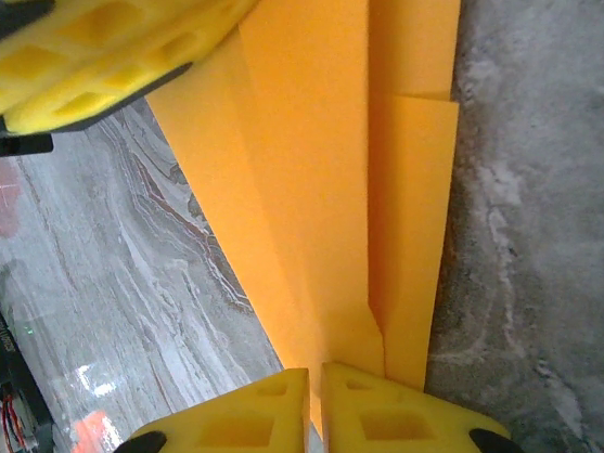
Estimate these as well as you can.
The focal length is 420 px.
Prompt: How far does the camera sit from pixel (141, 16)?
Response: About 61 millimeters

Prompt: Camera distance of pixel (503, 354)?
Response: About 65 millimeters

Prompt: What's the z-distance of pixel (364, 322) from the camera?
Response: About 81 millimeters

Prompt: Is pixel (406, 108) nearer to the camera than pixel (216, 364), or the other way round?
Response: Pixel (406, 108)

Prompt: Depth to pixel (211, 172), please.
Response: About 106 millimeters

Prompt: Tell me how far into the scene pixel (458, 60) sits, measured from the camera.
Response: About 61 millimeters

